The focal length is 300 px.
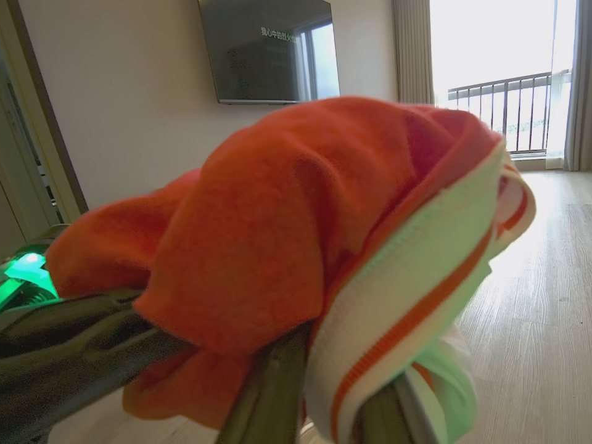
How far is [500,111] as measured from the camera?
284.7cm

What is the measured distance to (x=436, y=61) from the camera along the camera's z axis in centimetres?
294.7

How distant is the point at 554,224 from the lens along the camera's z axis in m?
1.49

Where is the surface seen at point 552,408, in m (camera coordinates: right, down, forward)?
(0.557, 0.408, 0.600)

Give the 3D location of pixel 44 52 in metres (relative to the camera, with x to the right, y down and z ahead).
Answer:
(-0.911, -0.617, 1.156)

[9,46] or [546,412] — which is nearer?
[546,412]

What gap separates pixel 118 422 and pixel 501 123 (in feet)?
11.64

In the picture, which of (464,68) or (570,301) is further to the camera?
(464,68)

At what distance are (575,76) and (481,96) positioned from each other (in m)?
0.77

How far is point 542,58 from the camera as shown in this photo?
2.52m

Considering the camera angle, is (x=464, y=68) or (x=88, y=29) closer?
(x=88, y=29)

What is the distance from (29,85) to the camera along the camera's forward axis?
1.18 m

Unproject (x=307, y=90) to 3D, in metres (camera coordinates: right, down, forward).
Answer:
(0.082, -0.902, 2.111)

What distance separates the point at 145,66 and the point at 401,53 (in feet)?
8.66

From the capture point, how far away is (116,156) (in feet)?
4.52

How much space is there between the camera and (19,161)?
1.35m

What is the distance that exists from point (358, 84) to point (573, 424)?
2683mm

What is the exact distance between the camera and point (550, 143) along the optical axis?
2610mm

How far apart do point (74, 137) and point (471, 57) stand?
331.8 centimetres

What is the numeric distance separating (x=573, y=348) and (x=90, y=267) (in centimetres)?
107.3

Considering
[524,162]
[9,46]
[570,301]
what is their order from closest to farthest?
[570,301] → [9,46] → [524,162]

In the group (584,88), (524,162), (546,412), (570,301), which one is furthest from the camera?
(524,162)

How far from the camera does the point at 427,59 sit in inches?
115.61
